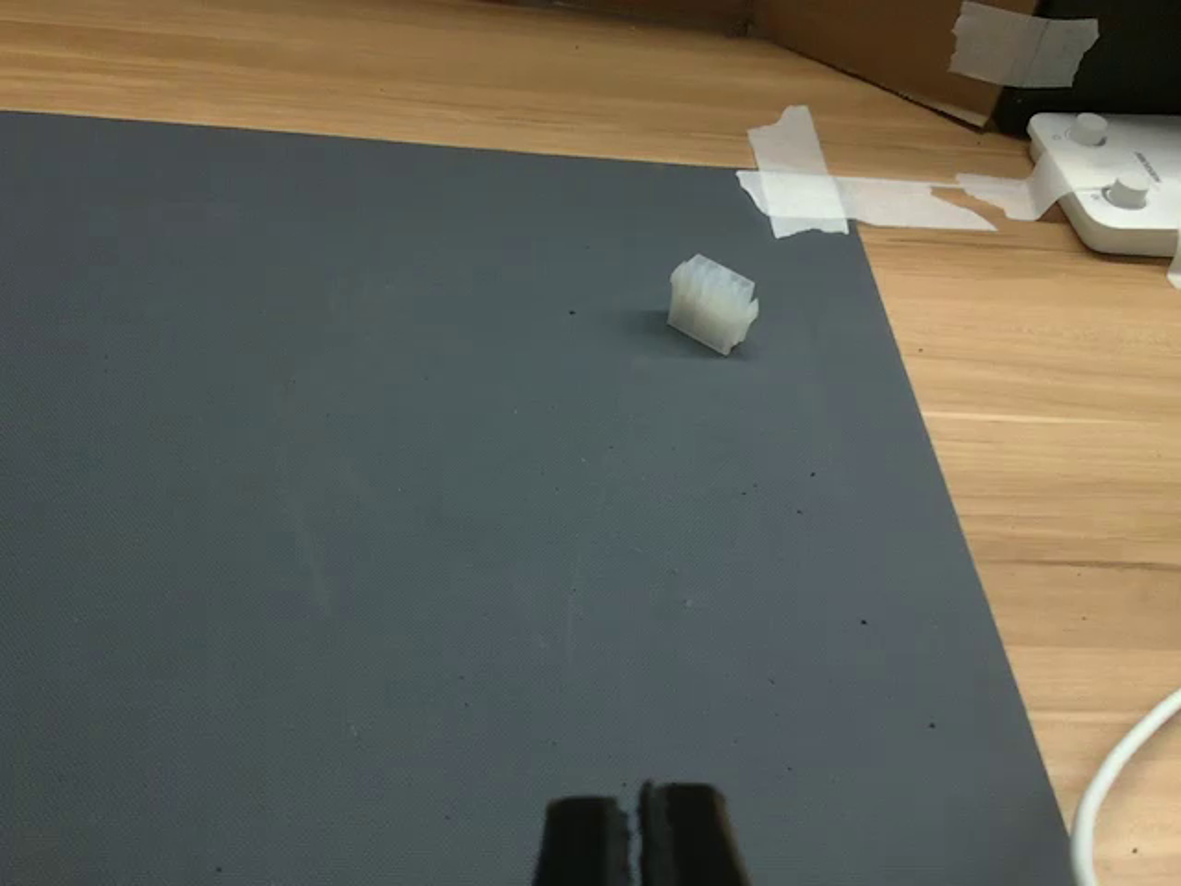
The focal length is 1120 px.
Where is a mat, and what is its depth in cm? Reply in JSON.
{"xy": [408, 519], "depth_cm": 31.1}
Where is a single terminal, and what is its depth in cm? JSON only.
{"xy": [715, 305], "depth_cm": 36.4}
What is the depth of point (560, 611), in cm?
29.6
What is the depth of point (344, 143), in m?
0.436
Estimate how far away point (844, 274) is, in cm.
41.4
